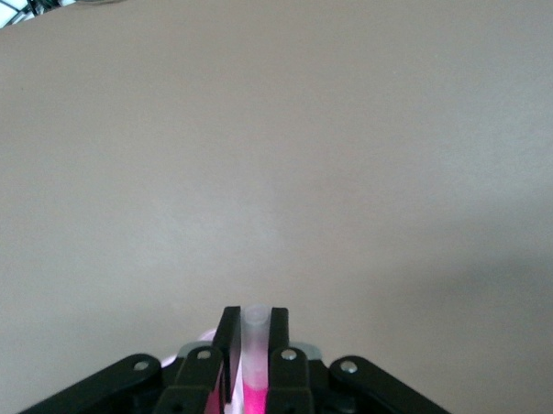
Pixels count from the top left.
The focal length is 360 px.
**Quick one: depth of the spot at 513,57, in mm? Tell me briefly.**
Estimated at 376 mm.

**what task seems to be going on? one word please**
grasping

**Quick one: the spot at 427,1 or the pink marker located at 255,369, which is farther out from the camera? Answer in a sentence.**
That would be the spot at 427,1.

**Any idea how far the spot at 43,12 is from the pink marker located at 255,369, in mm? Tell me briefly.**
568 mm or so.

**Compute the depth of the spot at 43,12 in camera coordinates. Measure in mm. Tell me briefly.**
489 mm.

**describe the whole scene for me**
a black two-fingered gripper reaches in from the bottom of the frame with a pink and cloudy white object between its fingers. most of the view is a plain, greyish-beige surface with soft light and shadow on it. something dark and thin peeks in at the top left corner.

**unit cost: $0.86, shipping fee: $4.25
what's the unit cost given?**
the unit cost is $0.86.

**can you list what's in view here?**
there's a black gripper, a pink and whitish translucent object between its fingers, a plain greyish-beige surface, and a bit of something dark in the top left corner.

